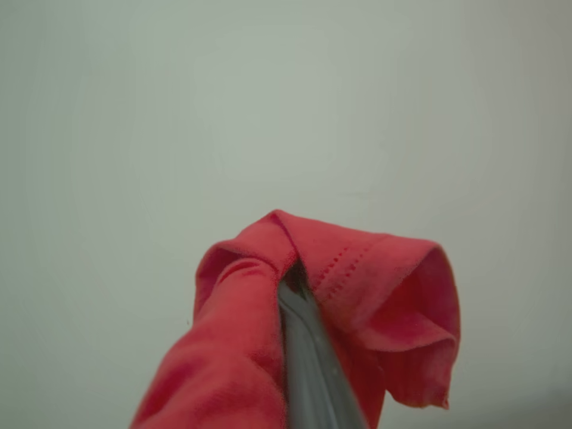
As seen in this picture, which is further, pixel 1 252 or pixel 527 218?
pixel 527 218

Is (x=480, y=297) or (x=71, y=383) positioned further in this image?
(x=480, y=297)

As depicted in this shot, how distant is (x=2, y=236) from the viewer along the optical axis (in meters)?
0.574

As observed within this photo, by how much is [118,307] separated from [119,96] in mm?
455

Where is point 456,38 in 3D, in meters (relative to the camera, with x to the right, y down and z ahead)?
(0.404, -0.420, 0.714)

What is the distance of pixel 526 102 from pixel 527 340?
1.845 ft

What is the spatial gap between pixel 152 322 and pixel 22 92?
57.2 cm

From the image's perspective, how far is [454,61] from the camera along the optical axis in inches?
27.92

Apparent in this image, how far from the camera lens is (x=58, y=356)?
21.89 inches

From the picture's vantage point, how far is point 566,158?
70.2 cm

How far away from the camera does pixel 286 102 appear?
0.662 metres

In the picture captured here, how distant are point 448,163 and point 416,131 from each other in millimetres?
103

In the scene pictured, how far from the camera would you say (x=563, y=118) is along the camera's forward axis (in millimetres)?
712

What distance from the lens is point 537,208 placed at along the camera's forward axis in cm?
67.8

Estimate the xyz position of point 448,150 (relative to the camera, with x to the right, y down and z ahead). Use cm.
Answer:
(36.9, -14.6, 67.9)

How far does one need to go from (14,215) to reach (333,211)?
685mm

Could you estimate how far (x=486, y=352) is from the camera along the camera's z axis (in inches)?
24.98

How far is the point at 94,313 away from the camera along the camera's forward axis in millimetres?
575

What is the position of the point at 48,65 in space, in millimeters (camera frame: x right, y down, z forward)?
(-517, -326, 615)

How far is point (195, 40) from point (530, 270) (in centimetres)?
92.5
